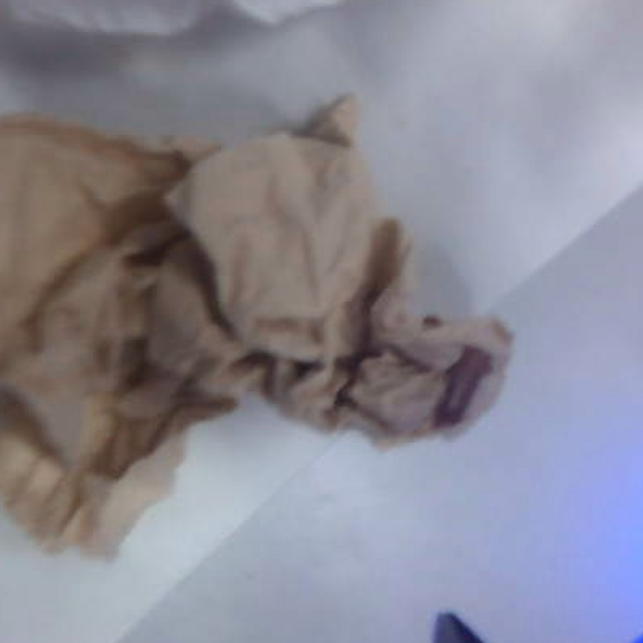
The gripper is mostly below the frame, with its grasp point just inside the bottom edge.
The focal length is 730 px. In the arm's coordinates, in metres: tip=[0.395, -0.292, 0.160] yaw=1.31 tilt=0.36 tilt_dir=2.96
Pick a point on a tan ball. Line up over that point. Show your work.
Tan ball: pixel (177, 311)
Going straight down, the gripper lands at: (189, 455)
Gap right in the picture ≈ -0.001 m
Gap up in the picture ≈ 0.035 m
Picture right, in the arm's axes = (cos(yaw), sin(yaw)) = (cos(1.31), sin(1.31)) = (0.258, 0.966)
Picture up, in the arm's axes = (-sin(yaw), cos(yaw)) = (-0.966, 0.258)
Move = gap right × picture right + gap up × picture up = -0.001 × (0.258, 0.966) + 0.035 × (-0.966, 0.258) = (-0.034, 0.008) m
New position = tip + move = (0.395, -0.292) + (-0.034, 0.008) = (0.361, -0.284) m
Length of the move = √((-0.034)² + 0.008²) = 0.035 m
Lined up before moving (within 0.02 m)? 0.035 ≥ 0.02, so no
